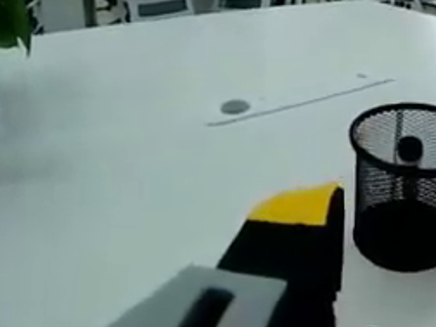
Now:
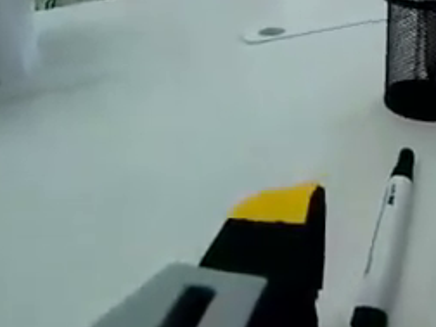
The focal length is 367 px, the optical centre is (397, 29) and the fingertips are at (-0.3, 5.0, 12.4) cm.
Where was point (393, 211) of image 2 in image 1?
out of view
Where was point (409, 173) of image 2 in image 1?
out of view
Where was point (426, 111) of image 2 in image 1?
[400, 260]
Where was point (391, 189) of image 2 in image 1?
out of view
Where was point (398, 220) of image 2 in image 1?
out of view
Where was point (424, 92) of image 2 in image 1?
[400, 223]
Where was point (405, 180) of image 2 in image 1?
out of view
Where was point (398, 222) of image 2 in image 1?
out of view
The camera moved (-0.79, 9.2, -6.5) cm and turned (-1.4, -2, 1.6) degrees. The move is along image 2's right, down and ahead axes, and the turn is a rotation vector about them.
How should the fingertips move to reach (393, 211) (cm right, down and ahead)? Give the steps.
Same point in image 1: out of view, so can't triangulate
Estimated depth ≈ 17.2 cm
Right of the camera ≈ -0.2 cm
Down from the camera ≈ 9.4 cm
Offset = (right, down, depth) − fingertips = (-0.2, 9.4, 17.2) − (-0.3, 5.0, 12.4) = (0.1, 4.4, 4.8) cm
If I closed now, would that point be between the fingertips? no
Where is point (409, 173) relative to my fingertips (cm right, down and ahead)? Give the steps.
Same point in image 1: out of view, so can't triangulate
Estimated depth ≈ 21.0 cm
Right of the camera ≈ 0.7 cm
Down from the camera ≈ 8.7 cm
Offset = (right, down, depth) − fingertips = (0.7, 8.7, 21.0) − (-0.3, 5.0, 12.4) = (1.0, 3.7, 8.6) cm
If I closed now, would that point be between the fingertips? no
